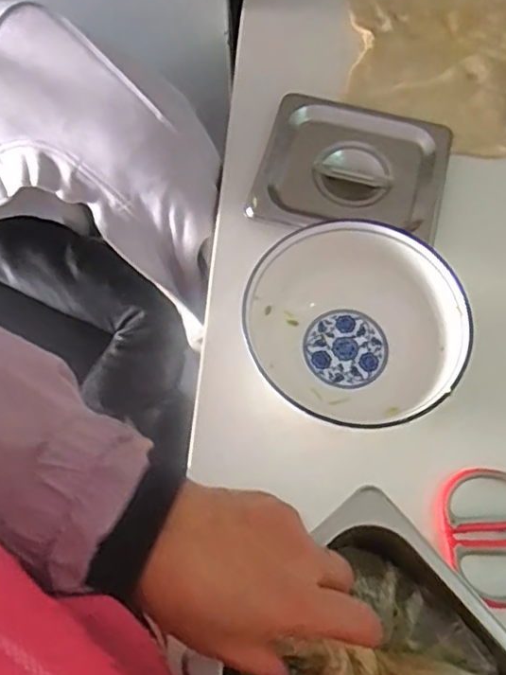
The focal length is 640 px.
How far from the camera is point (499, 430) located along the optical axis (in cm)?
51.9

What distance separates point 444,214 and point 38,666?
49.9 centimetres

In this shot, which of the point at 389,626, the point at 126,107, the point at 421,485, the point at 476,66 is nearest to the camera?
the point at 389,626

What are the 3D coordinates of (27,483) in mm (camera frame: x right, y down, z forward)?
(-102, 65, 298)

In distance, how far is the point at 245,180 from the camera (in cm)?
60.7

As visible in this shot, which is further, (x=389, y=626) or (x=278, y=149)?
(x=278, y=149)

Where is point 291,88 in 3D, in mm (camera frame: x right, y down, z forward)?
(40, -258, 656)

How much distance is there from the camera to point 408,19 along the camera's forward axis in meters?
0.72

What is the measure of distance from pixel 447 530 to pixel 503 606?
0.207 feet

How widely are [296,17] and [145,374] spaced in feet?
1.46

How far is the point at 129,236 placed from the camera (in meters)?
0.64

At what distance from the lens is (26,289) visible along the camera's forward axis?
0.81m

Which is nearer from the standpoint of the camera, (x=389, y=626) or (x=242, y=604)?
(x=242, y=604)

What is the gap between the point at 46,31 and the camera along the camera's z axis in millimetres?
580

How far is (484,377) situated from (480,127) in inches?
11.19

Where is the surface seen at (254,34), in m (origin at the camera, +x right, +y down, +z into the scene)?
(0.002, -0.339, 0.706)

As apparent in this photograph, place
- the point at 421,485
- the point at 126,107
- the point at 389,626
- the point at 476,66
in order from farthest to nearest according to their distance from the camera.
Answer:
the point at 476,66 → the point at 126,107 → the point at 421,485 → the point at 389,626

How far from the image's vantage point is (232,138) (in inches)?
25.06

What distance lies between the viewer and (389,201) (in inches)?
23.80

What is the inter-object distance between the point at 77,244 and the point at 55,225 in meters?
0.04

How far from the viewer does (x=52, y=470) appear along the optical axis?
11.79 inches

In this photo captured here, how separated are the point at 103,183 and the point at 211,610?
42.0cm

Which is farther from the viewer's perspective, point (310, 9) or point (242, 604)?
point (310, 9)
